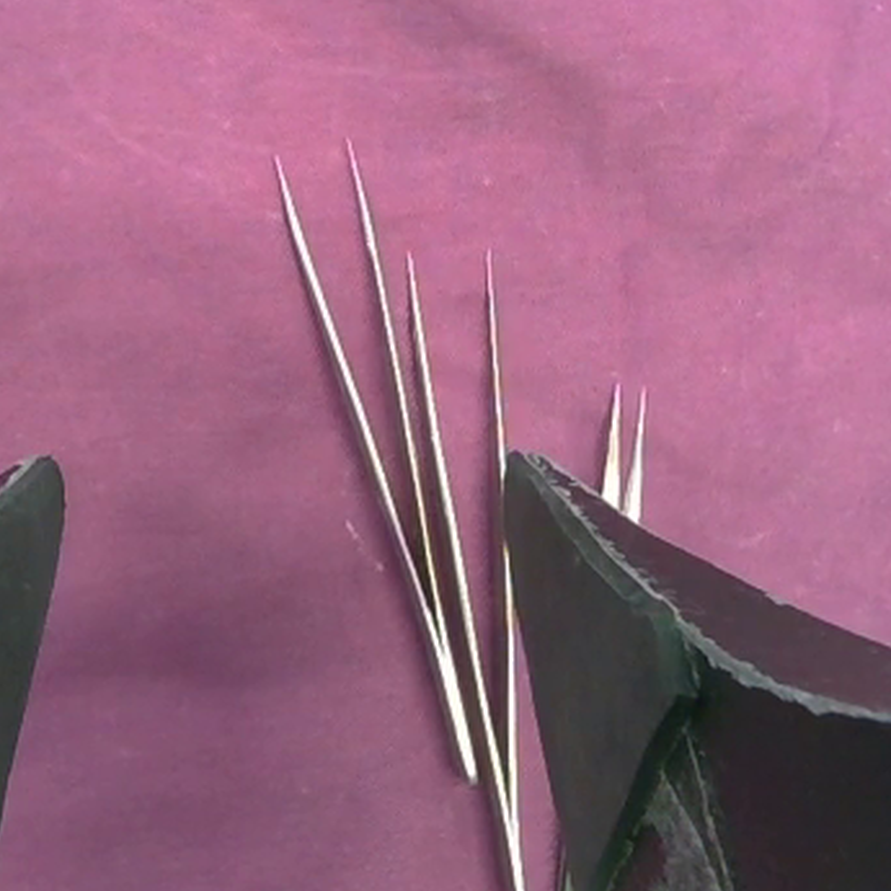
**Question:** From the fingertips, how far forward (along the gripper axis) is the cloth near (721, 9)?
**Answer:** About 0.122 m.

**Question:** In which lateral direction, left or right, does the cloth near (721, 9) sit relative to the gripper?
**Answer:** Right, judging by the image.

